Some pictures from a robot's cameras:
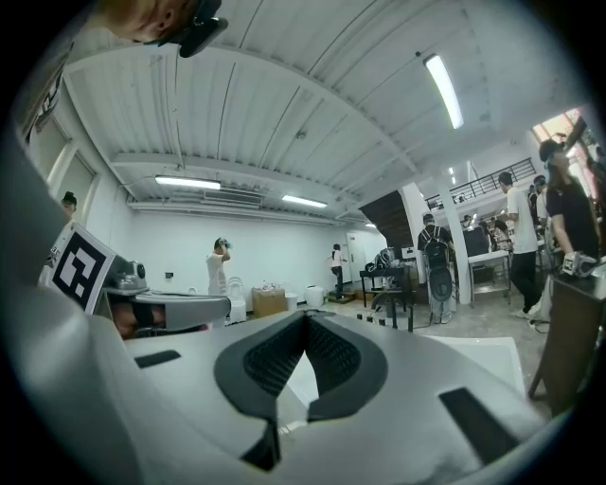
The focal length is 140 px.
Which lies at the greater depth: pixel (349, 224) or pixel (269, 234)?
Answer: pixel (349, 224)
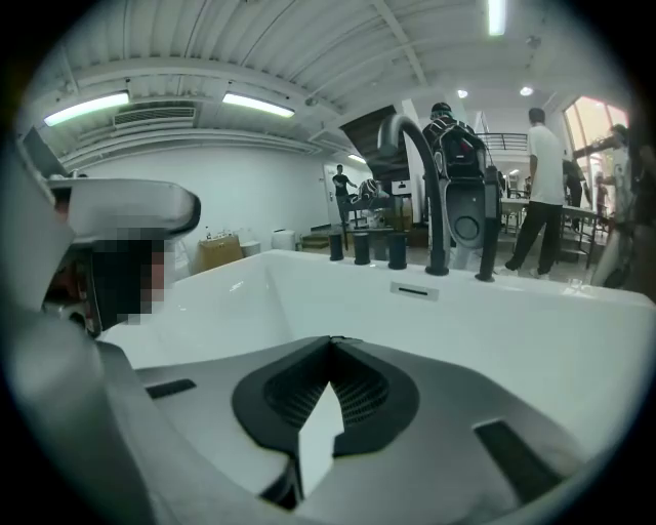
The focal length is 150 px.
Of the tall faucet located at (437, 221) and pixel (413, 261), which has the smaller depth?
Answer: tall faucet located at (437, 221)
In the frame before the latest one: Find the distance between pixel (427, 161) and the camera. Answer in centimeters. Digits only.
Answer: 215
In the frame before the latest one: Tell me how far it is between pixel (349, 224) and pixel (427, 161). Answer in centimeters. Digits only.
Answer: 375
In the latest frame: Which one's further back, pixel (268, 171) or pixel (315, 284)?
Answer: pixel (268, 171)
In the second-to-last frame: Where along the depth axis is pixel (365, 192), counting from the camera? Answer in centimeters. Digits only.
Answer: 353
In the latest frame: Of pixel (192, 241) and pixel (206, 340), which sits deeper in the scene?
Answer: pixel (192, 241)
